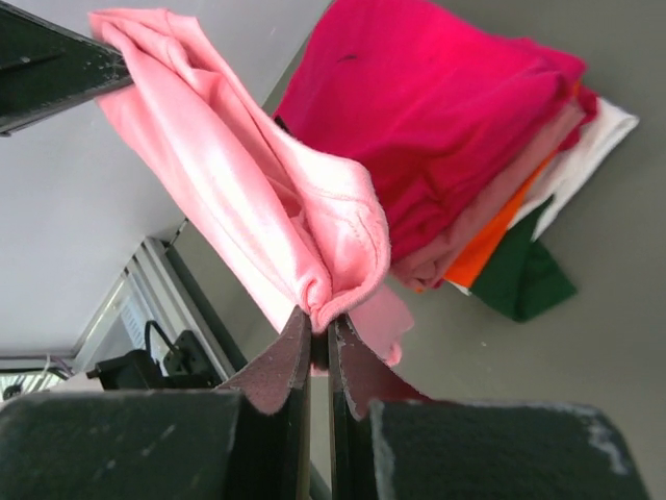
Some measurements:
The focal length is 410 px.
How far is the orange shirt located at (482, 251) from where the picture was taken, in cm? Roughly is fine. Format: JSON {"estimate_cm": 35}
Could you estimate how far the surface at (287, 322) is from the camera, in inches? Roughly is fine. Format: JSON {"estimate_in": 5}
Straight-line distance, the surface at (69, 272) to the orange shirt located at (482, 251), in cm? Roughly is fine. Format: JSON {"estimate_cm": 65}
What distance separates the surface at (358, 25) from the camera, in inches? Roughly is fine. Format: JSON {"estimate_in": 15}
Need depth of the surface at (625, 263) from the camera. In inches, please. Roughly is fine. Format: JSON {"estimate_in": 12}
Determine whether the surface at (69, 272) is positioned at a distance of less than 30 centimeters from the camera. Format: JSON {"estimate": false}
